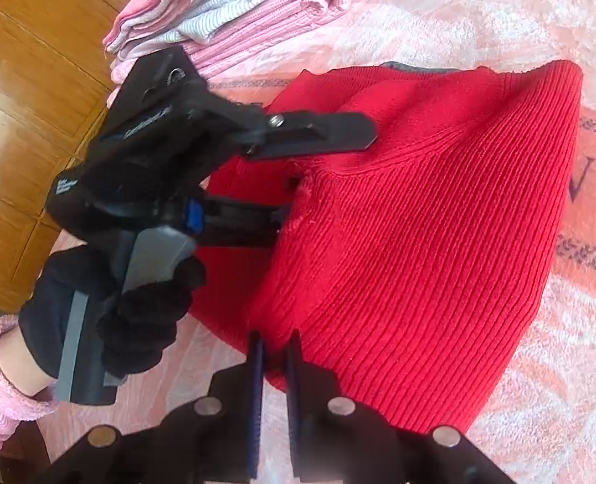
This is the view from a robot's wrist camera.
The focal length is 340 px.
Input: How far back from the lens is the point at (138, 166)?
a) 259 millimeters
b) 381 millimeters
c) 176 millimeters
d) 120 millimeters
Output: d) 120 millimeters
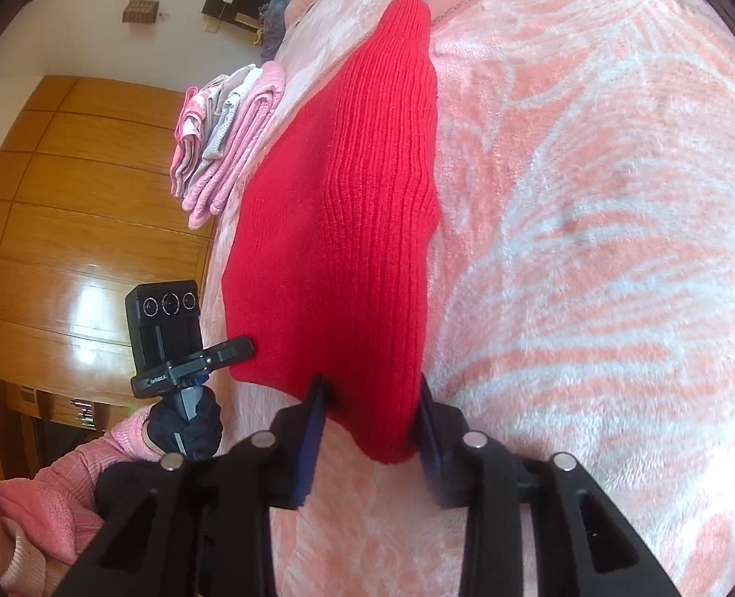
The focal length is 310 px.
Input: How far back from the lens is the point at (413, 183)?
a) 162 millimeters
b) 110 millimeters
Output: b) 110 millimeters
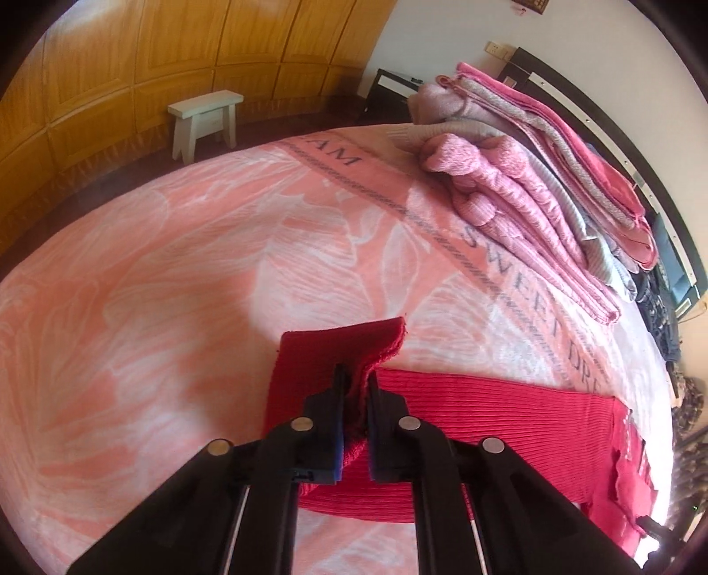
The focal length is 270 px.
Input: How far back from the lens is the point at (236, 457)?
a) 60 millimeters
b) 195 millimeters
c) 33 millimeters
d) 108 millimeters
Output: a) 60 millimeters
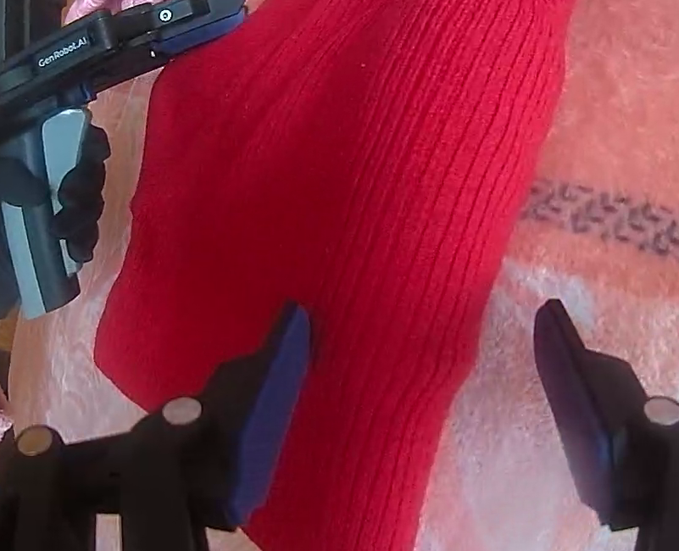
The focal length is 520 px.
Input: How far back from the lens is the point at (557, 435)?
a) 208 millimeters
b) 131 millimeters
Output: b) 131 millimeters
